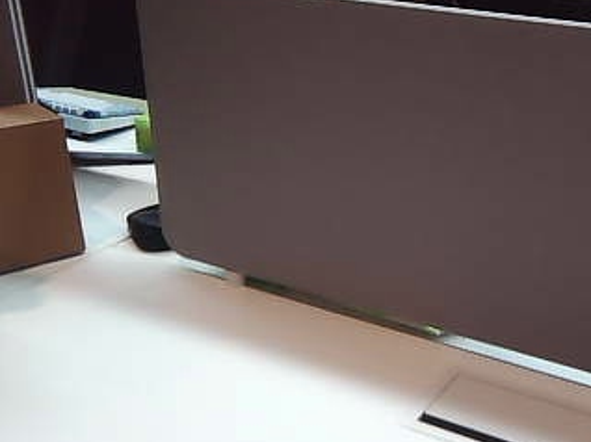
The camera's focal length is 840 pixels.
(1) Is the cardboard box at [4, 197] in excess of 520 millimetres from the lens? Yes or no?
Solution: yes
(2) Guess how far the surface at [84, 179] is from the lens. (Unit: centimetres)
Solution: Its depth is about 137.1 centimetres.
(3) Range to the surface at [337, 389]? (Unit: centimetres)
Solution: It's roughly 81.5 centimetres from the lens.
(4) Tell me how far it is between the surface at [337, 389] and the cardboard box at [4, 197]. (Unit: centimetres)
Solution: roughly 46.9 centimetres
